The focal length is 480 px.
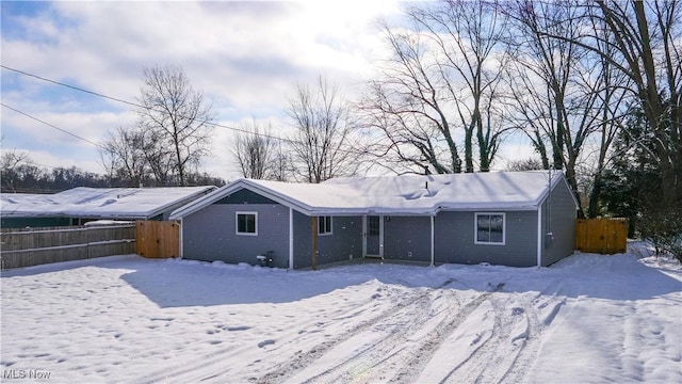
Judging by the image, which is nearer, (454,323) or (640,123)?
(454,323)

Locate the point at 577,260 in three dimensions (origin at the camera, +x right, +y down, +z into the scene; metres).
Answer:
(8.90, 2.59, 18.11)

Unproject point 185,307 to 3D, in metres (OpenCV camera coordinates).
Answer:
(-3.18, 2.37, 9.84)

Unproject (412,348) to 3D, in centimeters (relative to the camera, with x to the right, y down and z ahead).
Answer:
(104, 226, 696)

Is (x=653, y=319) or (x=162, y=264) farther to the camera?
(x=162, y=264)

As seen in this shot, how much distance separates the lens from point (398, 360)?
6410 millimetres

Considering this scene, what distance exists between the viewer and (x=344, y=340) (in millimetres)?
7367

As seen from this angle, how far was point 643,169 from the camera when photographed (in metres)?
26.2

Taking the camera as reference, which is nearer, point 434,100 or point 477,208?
point 477,208

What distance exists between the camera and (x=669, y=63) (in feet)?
74.1

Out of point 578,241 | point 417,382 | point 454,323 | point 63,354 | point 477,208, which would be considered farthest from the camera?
point 578,241

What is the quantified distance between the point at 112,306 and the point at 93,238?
351 inches

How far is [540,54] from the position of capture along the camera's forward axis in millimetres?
27562

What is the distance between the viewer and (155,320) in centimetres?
874

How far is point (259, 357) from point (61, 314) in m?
5.11

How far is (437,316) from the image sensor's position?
9109 mm

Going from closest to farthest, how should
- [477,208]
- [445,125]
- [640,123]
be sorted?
[477,208], [640,123], [445,125]

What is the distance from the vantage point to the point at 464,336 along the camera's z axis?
7629 millimetres

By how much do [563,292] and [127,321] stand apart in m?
9.53

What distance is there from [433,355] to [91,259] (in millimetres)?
14961

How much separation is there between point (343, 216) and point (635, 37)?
16807 mm

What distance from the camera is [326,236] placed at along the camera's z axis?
55.8ft

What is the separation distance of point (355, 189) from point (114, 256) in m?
10.0
